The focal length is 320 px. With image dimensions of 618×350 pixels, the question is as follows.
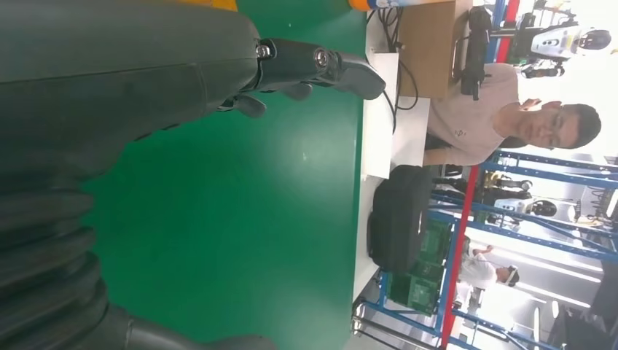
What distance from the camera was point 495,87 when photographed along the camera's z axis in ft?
3.659
